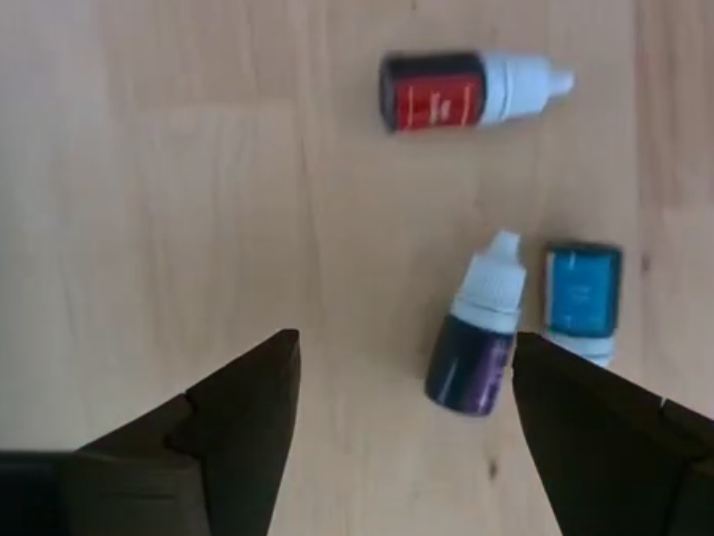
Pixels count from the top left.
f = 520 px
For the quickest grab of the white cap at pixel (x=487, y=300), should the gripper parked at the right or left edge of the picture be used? right
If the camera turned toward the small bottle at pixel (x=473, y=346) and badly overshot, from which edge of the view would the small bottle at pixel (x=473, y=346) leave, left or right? left
